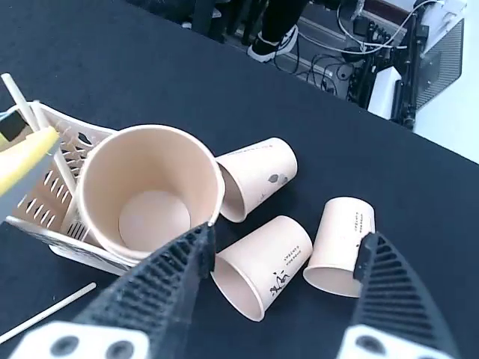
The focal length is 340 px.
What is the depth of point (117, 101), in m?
0.409
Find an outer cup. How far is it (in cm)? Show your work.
Pixel: (340, 242)
Edge pixels: (329, 292), (352, 197)
Apparent size = sqrt((352 - 329)^2 + (292 - 197)^2) = 98 px
True size ≈ 10.6 cm
Distance = focal length * true size / apparent size = 340 * 10.6 / 98 = 36.8 cm
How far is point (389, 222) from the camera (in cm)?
42.0
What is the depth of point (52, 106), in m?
0.390
